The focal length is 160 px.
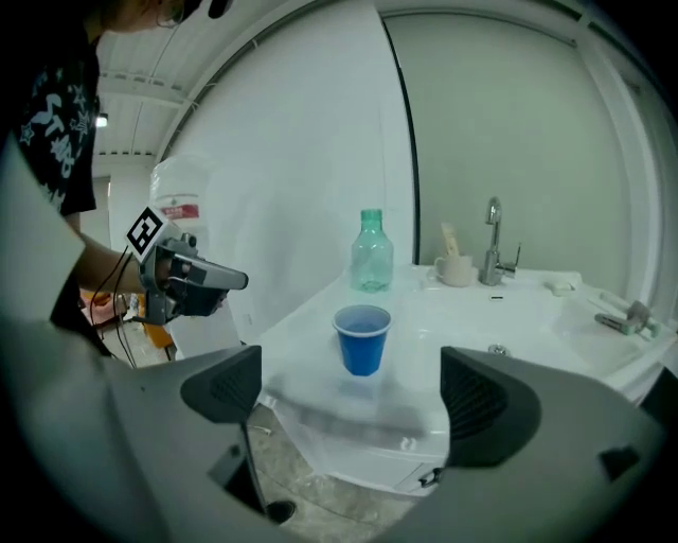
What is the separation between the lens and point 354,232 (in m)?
0.603

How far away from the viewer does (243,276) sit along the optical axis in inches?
7.76

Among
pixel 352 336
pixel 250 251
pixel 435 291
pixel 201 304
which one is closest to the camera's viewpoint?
pixel 352 336

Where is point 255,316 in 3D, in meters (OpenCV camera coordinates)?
(-0.602, 0.332, 1.009)

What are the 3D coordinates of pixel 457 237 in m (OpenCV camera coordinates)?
(0.450, -0.125, 0.544)

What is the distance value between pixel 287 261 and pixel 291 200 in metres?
0.290

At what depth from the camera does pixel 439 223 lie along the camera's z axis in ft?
1.845

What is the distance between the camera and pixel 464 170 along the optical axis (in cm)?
48.0

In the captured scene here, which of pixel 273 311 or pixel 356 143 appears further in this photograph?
pixel 273 311

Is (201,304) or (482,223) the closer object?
(201,304)

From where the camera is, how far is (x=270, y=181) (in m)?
0.712

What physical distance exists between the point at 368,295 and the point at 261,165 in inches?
33.60

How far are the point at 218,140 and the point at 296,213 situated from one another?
40.89 inches

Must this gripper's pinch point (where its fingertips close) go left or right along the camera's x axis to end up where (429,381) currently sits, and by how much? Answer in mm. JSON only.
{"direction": "right", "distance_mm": 112}

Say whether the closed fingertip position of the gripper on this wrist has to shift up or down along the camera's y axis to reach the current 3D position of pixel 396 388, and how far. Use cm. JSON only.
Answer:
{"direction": "down", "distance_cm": 8.1}

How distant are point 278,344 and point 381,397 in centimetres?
16.8

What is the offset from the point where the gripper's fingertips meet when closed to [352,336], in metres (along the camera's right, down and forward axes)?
(0.017, 0.019, 0.056)

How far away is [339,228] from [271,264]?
1.454ft

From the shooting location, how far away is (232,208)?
879 mm

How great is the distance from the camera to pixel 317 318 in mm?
313

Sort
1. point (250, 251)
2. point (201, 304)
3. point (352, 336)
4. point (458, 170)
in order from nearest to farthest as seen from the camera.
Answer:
point (352, 336) < point (201, 304) < point (458, 170) < point (250, 251)

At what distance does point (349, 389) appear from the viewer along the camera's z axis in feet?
0.505

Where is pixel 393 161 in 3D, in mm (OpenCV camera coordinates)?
(178, -373, 483)

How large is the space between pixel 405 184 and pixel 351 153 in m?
0.241

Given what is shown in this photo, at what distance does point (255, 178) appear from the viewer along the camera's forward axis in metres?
0.750

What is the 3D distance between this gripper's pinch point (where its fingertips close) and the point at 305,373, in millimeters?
112
